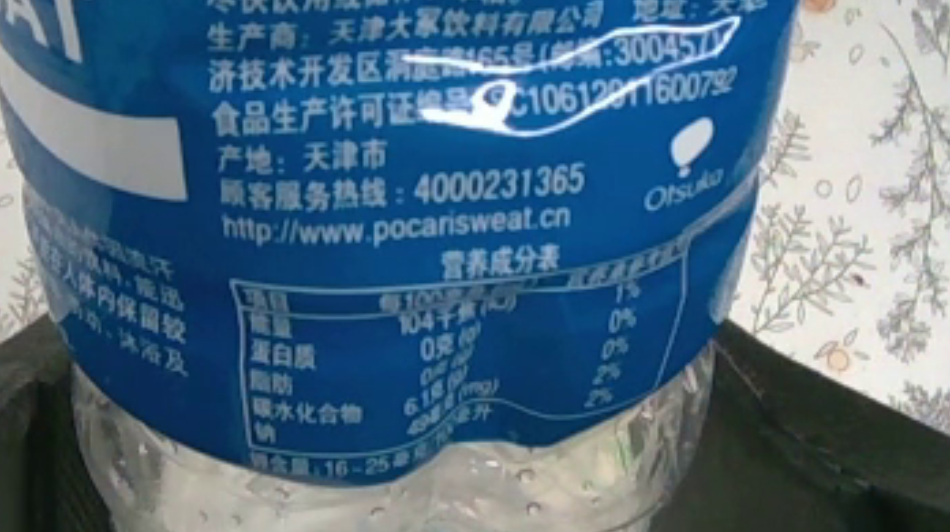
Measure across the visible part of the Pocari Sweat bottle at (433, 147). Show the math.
Real size ≈ 5.2 cm
Opposite edges: (12, 147), (765, 147)
Size in pixels = 765 − 12 = 753 px
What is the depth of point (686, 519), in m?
0.113
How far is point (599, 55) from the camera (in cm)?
6.2
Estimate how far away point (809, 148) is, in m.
0.394
